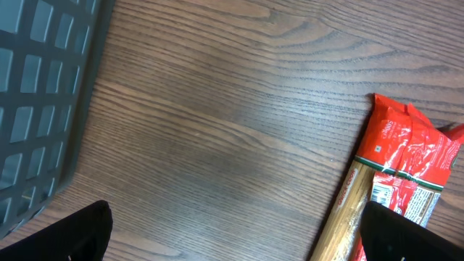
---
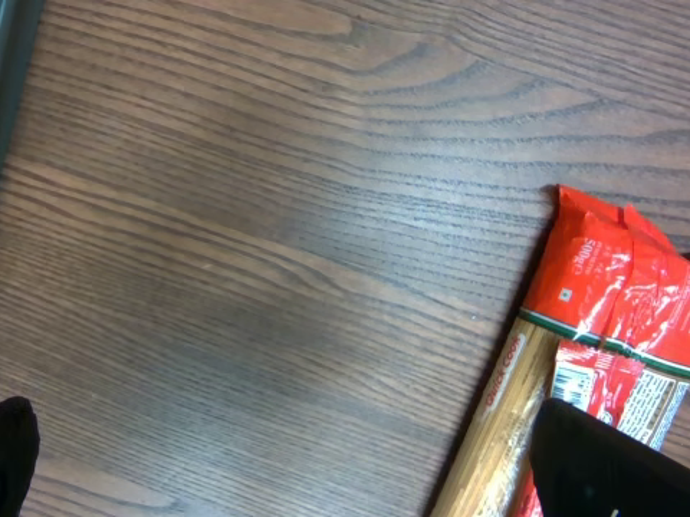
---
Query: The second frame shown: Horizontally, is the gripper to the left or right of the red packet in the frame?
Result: left
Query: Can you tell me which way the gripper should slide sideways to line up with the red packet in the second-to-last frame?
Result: right
